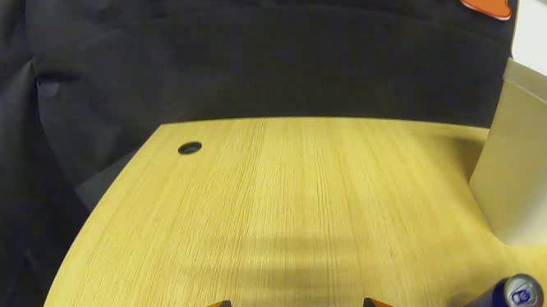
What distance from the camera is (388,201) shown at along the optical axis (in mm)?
365

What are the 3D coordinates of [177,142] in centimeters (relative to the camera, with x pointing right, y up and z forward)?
(-21.1, 3.3, 55.5)

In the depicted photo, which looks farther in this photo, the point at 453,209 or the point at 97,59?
the point at 97,59

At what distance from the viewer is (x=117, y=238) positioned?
323mm

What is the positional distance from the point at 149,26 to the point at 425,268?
70.1 centimetres

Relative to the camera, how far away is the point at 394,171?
42.8 cm

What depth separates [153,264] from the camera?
283 millimetres

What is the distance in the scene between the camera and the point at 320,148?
0.50 metres

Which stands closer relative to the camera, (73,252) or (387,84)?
(73,252)

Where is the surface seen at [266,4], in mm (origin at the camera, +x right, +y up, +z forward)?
(-20, 336, 442)

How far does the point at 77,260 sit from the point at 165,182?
21.7 cm

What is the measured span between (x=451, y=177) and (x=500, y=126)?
6.06 inches

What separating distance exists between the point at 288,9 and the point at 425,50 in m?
0.30

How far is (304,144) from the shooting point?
51.3 cm

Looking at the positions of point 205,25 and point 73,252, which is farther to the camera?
point 205,25

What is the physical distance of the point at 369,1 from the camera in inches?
16.15

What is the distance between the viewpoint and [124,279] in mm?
261

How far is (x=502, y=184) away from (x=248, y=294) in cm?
40.9

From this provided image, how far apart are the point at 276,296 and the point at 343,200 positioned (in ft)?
0.63

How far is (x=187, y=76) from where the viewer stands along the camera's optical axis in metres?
0.55

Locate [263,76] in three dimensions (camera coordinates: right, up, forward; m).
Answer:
(-0.024, 0.191, 0.551)
